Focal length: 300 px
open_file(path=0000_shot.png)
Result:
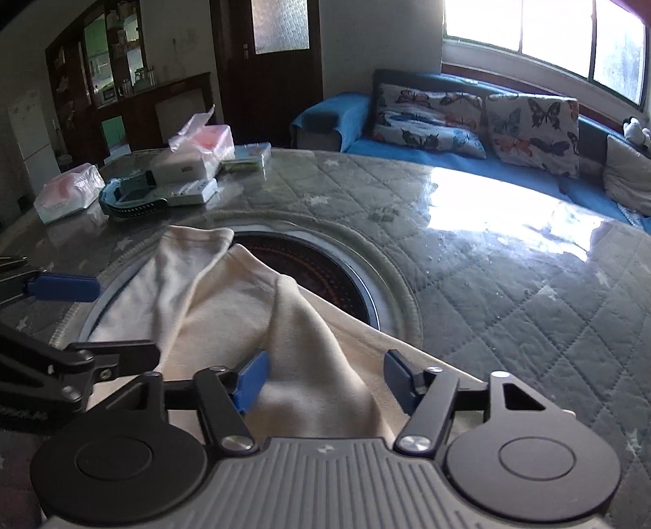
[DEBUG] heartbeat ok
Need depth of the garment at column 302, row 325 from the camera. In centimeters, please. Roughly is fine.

approximately 18 cm

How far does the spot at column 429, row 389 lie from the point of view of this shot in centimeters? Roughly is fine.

approximately 8 cm

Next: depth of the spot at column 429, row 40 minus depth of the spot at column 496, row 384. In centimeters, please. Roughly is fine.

approximately 127 cm

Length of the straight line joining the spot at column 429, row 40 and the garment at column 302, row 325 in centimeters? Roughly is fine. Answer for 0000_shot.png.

approximately 204 cm

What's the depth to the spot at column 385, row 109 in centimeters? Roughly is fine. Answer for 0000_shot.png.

approximately 149 cm

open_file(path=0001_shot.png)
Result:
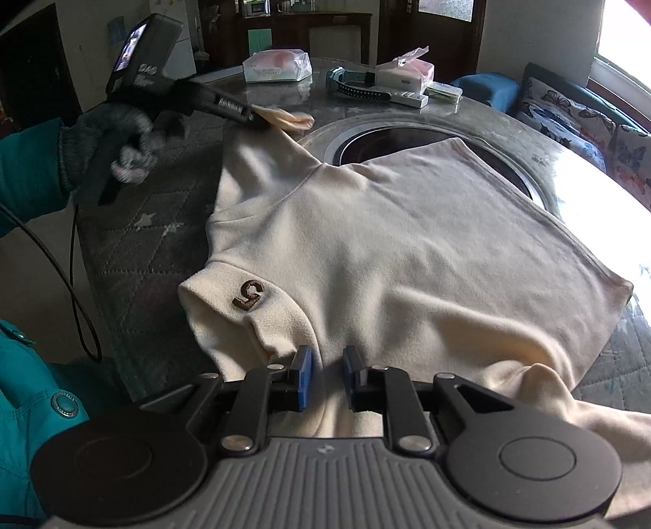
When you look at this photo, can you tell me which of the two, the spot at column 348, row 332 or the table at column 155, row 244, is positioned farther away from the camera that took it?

the table at column 155, row 244

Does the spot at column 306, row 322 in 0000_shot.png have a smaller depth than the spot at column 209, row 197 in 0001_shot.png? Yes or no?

yes

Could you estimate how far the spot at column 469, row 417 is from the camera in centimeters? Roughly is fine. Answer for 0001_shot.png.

approximately 6 cm

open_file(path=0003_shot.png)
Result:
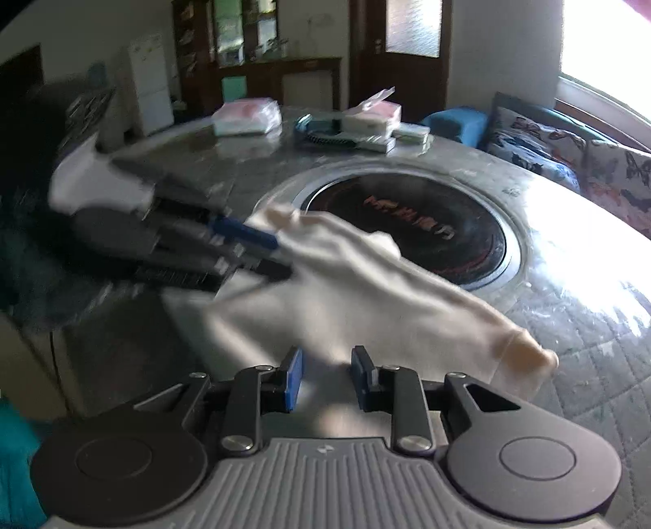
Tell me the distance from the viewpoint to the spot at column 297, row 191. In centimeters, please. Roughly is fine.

approximately 37 cm

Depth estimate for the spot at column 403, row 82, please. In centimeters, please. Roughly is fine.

approximately 205 cm

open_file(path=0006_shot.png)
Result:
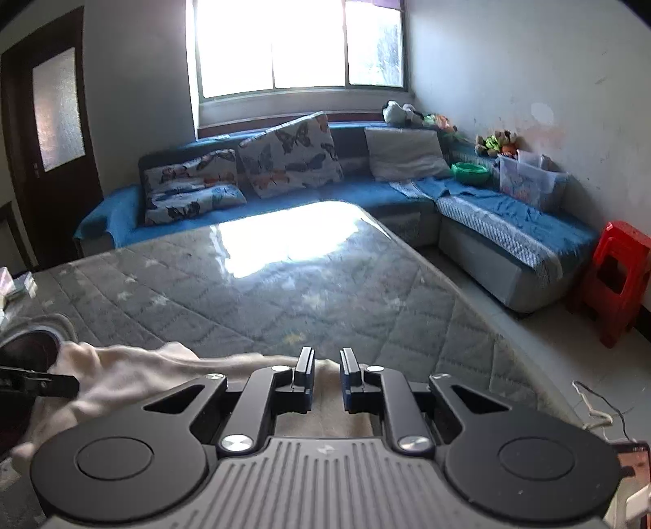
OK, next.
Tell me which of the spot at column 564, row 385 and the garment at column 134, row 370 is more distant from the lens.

the spot at column 564, row 385

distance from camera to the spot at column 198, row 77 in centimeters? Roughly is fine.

approximately 207 cm

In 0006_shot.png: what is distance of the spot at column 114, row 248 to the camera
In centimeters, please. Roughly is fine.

approximately 114 cm

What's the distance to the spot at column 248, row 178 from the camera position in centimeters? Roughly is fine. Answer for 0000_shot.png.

approximately 39 cm

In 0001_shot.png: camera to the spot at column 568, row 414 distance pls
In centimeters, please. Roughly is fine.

approximately 11 cm

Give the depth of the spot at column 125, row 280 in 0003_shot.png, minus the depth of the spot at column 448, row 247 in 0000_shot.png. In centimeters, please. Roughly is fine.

-14 cm

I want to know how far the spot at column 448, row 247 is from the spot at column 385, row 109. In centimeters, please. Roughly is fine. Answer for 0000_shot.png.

approximately 157 cm

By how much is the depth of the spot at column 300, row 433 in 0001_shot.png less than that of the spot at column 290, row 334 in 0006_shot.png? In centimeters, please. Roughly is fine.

16 cm

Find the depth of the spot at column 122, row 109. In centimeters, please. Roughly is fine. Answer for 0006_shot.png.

approximately 147 cm

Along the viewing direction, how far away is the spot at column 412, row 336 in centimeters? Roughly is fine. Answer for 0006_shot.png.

approximately 28 cm

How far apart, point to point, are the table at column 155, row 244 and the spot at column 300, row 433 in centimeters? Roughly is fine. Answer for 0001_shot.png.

approximately 21 cm

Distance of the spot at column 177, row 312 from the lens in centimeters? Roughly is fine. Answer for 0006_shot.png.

approximately 32 cm

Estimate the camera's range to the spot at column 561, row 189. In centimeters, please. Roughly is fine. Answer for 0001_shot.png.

approximately 30 cm

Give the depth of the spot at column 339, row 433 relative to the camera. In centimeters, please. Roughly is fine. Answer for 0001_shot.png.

approximately 13 cm

